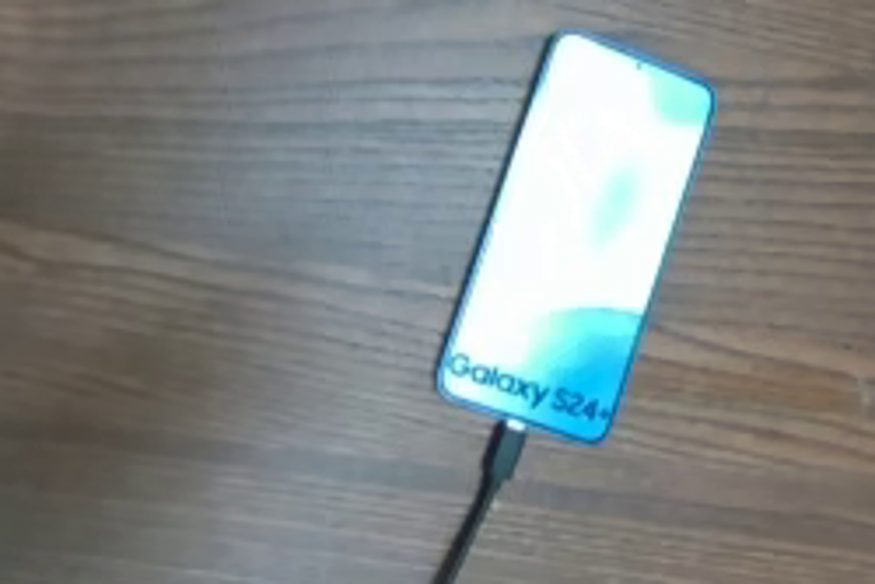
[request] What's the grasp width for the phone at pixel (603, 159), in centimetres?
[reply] approx. 7.3 cm
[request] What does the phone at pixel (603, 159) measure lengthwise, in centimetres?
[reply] approx. 15.6 cm
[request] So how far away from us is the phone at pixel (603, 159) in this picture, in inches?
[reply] approx. 18.4 in
